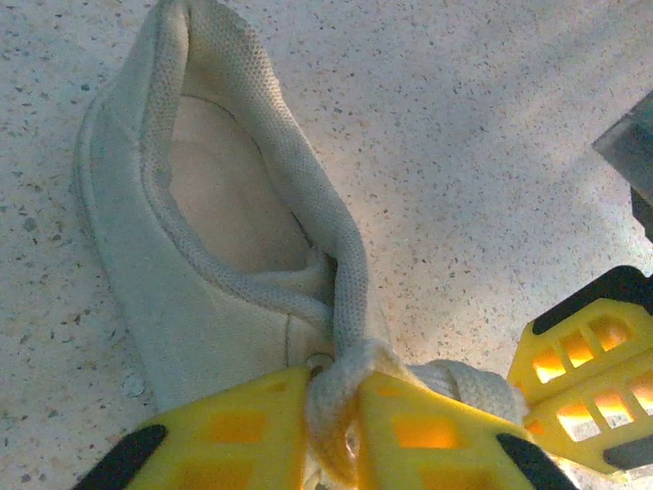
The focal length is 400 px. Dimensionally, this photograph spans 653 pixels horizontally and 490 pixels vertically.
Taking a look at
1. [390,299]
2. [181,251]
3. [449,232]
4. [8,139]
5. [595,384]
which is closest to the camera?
[181,251]

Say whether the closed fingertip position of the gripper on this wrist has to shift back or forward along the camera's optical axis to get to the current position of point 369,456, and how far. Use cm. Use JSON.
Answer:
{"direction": "back", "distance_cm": 3.3}

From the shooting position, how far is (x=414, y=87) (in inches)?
9.95

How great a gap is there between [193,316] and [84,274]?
0.079 m

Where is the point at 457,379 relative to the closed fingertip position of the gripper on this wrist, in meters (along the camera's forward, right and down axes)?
(0.010, 0.033, 0.001)

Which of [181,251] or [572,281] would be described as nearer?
[181,251]

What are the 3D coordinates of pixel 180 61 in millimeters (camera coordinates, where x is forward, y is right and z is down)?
(94, -35, -44)

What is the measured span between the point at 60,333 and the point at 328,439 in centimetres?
11.8

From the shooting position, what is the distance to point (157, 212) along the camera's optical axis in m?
0.097

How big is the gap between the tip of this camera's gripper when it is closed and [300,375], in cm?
1.3

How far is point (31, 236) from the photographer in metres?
0.146

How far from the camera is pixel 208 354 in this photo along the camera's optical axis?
0.331 feet

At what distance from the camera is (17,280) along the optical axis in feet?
0.463

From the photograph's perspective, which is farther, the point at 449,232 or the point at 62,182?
the point at 449,232

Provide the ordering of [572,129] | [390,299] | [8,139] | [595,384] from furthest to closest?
[572,129] > [390,299] > [8,139] > [595,384]

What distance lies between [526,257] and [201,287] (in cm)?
23.2

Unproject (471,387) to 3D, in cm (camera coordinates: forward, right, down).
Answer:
(10.3, 3.8, 3.7)

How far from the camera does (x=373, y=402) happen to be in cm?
7.3

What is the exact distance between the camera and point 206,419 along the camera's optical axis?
6.8cm

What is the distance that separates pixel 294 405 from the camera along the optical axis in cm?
7.1

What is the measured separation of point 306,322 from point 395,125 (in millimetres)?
172

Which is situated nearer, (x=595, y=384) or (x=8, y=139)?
(x=595, y=384)

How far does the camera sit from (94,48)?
172 millimetres

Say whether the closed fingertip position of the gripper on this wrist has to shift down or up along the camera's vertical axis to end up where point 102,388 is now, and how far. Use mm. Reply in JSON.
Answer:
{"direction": "down", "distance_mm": 19}

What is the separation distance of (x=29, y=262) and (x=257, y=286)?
0.103 meters

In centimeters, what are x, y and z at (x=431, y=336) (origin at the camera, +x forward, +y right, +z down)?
(21.3, 5.6, 4.9)

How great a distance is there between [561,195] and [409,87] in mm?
144
